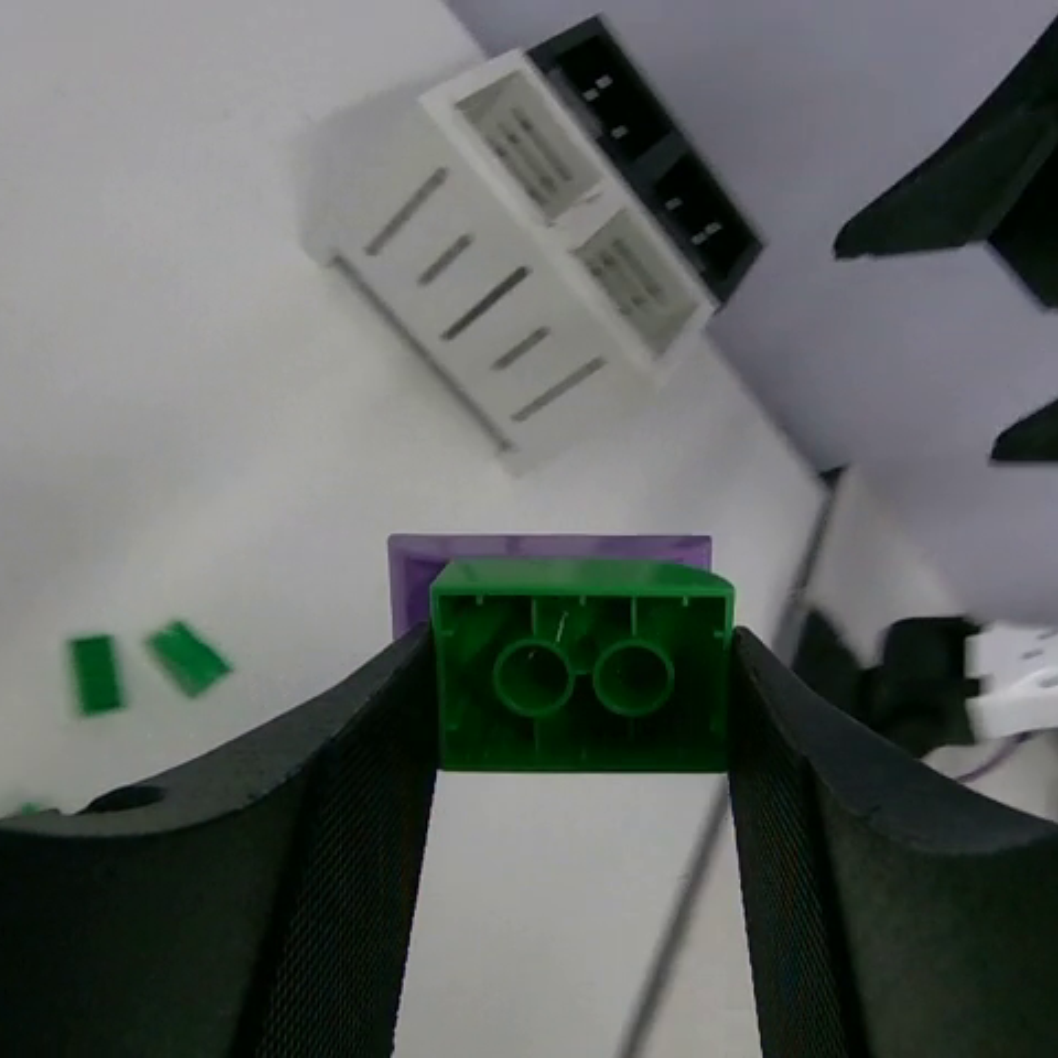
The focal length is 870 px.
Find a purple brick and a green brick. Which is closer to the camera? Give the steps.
Purple brick: at (417, 556), depth ≈ 15.9 cm
Green brick: at (95, 651), depth ≈ 35.0 cm
Compare the depths: 15.9 < 35.0
Closer: purple brick
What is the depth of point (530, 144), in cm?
50.3
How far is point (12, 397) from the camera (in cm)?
36.4
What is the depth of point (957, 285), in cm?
70.4
